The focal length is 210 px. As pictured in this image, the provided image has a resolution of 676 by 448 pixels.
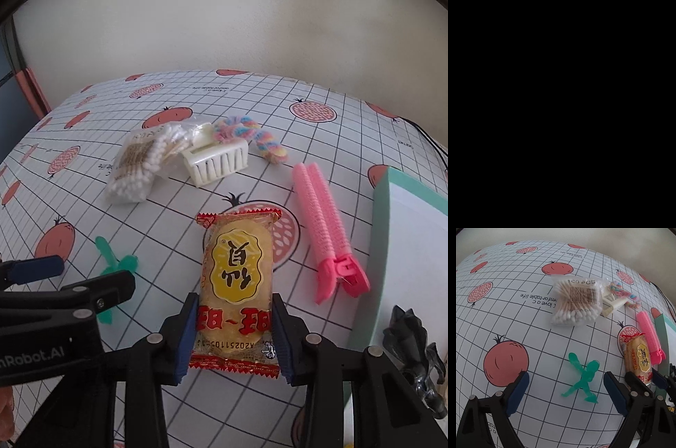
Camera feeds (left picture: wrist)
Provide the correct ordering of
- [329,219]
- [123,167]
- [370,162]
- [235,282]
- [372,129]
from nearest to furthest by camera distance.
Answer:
1. [235,282]
2. [329,219]
3. [123,167]
4. [370,162]
5. [372,129]

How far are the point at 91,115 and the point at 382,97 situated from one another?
59.2 cm

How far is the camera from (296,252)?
14.2cm

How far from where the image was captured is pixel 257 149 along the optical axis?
0.204m

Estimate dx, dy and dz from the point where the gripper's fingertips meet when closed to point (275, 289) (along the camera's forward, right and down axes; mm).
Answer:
(4, 28, -6)

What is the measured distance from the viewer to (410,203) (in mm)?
144

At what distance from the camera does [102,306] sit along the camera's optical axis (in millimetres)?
88

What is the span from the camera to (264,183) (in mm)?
178

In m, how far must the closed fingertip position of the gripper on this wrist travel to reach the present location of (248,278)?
0.027

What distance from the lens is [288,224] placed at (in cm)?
15.5

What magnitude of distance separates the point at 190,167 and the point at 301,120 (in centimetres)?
16.5

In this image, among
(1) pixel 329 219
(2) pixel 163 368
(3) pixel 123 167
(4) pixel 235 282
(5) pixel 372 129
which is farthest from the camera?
(5) pixel 372 129

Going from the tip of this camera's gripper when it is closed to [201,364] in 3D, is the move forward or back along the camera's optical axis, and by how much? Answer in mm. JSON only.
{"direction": "back", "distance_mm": 34}

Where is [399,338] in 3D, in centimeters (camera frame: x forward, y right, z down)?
(7.7, 10.2, 6.4)

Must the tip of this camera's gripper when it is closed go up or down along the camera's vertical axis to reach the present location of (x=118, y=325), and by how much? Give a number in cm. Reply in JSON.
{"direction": "down", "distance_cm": 2.2}

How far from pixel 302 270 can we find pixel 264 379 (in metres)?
0.076

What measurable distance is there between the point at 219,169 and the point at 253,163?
0.119 feet

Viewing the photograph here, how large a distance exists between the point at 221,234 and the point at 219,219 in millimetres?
14

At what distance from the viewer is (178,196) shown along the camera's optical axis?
0.591 ft

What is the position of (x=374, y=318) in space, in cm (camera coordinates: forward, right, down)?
(8.4, 8.0, 4.8)

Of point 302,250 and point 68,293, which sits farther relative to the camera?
point 302,250

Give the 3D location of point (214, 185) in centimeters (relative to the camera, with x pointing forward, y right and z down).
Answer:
(18.2, -0.8, -3.4)

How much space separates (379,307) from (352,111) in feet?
0.963

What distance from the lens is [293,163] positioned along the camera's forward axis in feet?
0.621

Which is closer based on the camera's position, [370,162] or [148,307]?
[148,307]

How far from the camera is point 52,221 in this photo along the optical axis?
19.0cm

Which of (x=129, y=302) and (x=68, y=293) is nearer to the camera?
(x=68, y=293)
